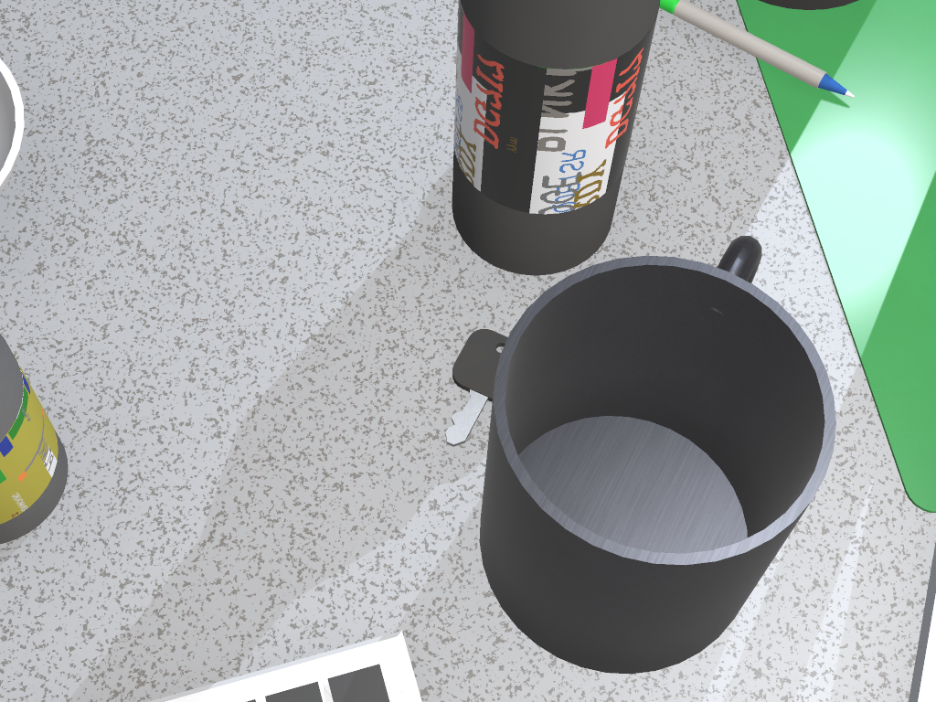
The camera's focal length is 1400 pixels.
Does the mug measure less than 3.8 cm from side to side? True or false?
false
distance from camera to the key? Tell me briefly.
Somewhere near 48.1 cm.
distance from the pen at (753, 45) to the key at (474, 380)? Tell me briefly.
Roughly 18.3 cm in a straight line.
